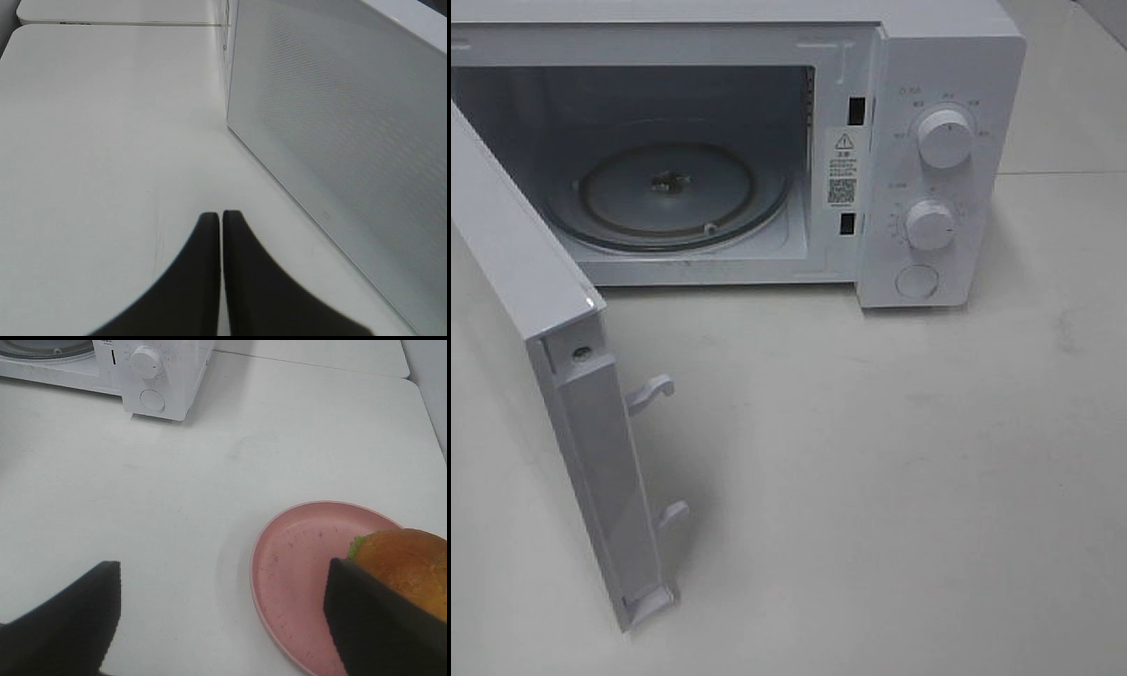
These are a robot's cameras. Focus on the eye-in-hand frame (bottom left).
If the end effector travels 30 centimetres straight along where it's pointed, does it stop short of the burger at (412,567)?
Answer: No.
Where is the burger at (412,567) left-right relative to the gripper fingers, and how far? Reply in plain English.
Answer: The TCP must translate sideways to align with the burger at (412,567), by 153 millimetres right.
